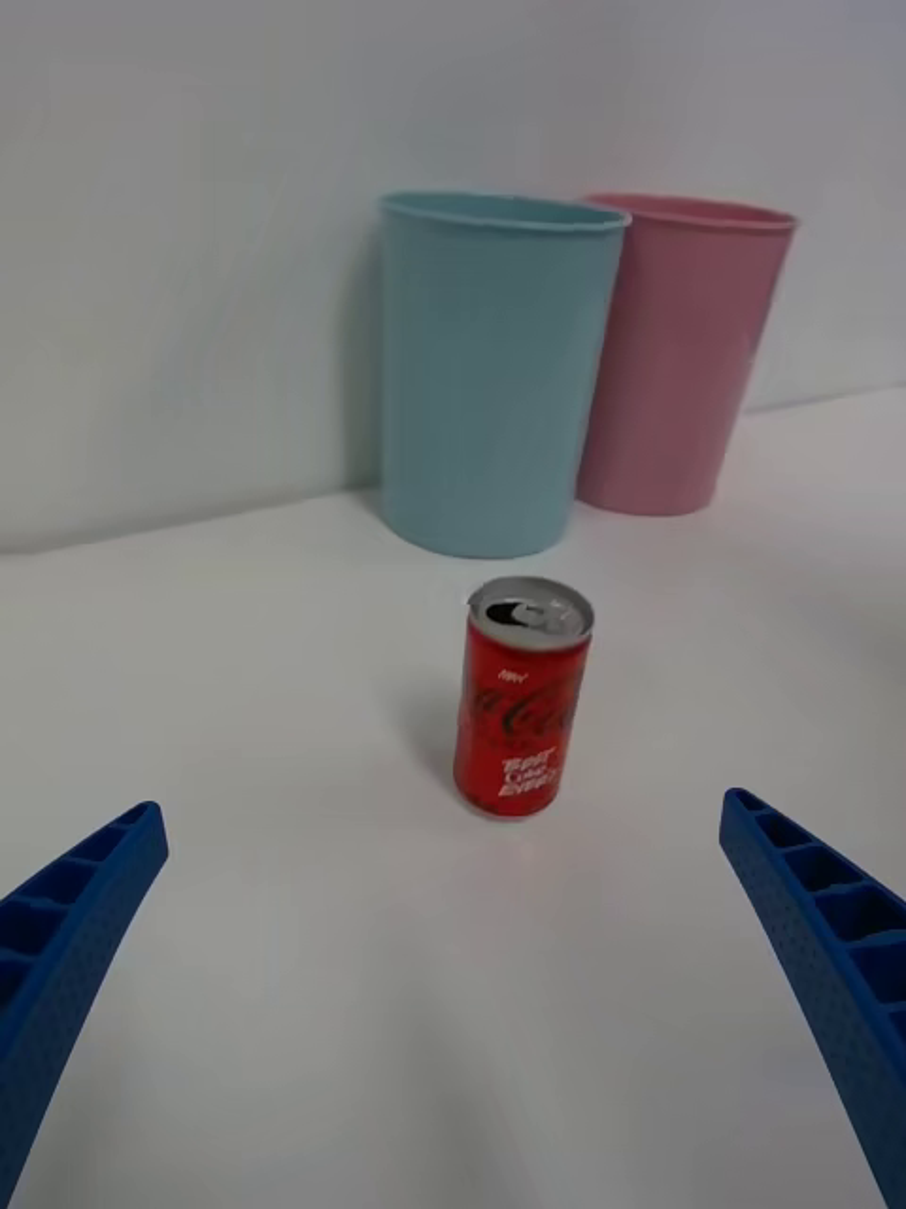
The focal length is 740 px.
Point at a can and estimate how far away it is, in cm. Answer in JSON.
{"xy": [525, 698], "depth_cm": 30.0}
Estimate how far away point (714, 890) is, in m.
0.311
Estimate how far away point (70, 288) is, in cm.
45.3
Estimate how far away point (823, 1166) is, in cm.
22.9
